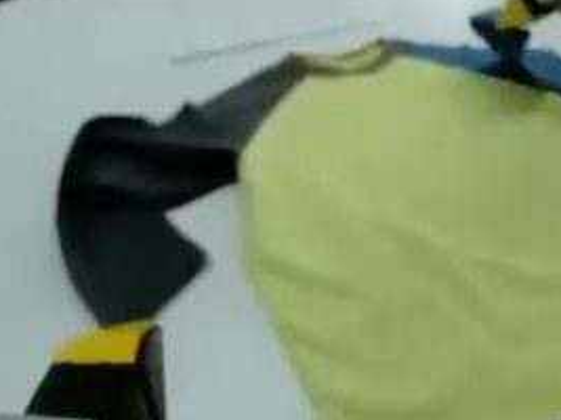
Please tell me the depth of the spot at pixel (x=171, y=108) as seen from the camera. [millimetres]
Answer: Roughly 434 mm.
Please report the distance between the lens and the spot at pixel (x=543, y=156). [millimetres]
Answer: That's 333 mm.
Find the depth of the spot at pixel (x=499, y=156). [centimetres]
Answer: 33.9 cm, roughly.
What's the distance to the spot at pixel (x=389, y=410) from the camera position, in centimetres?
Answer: The depth is 20.9 cm.
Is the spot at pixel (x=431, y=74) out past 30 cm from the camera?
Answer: yep
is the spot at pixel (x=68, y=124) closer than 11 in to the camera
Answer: nope
